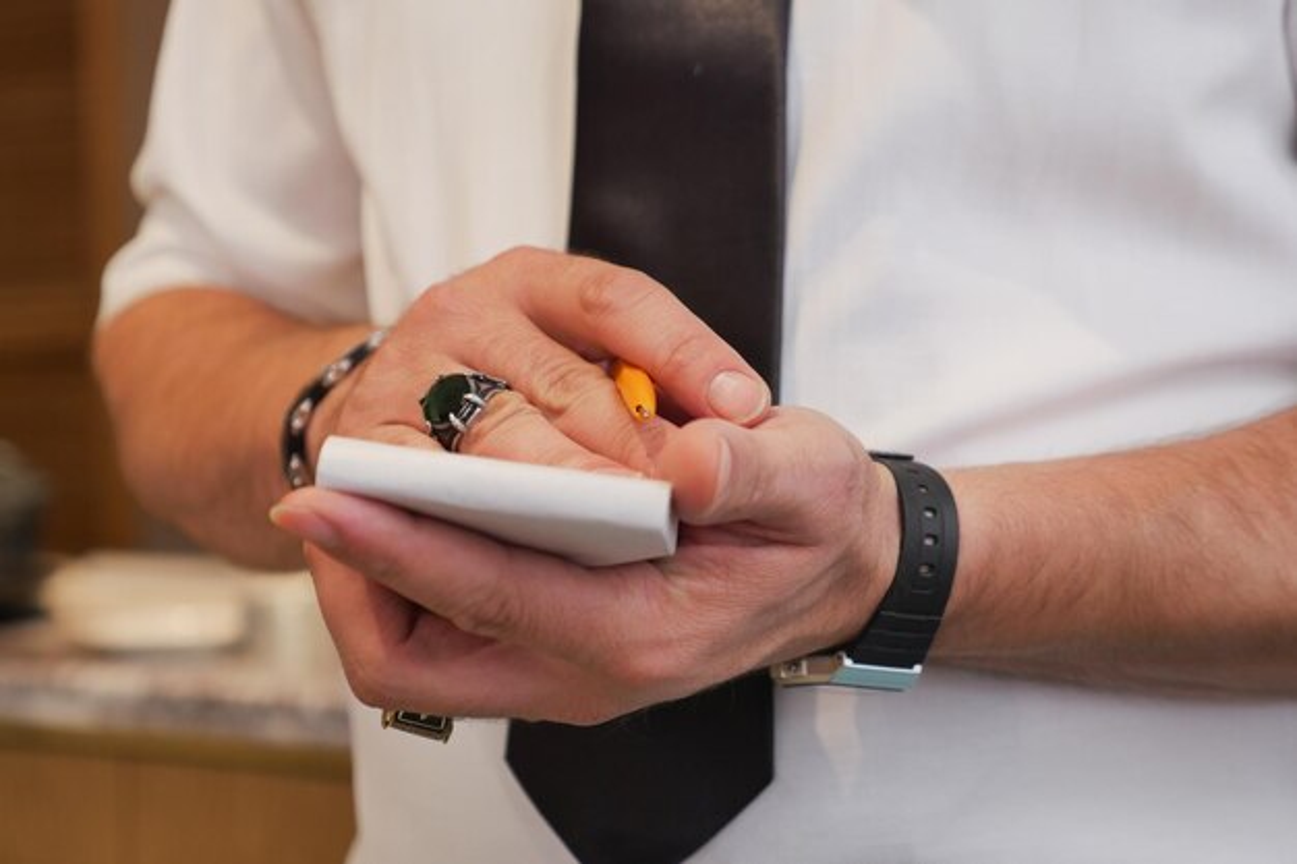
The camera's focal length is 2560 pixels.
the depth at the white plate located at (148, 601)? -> About 1685 mm
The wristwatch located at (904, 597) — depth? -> About 768 mm
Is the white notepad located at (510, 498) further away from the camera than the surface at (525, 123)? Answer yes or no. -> No
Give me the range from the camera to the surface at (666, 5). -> About 847 mm
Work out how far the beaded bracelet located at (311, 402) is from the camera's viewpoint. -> About 904 mm
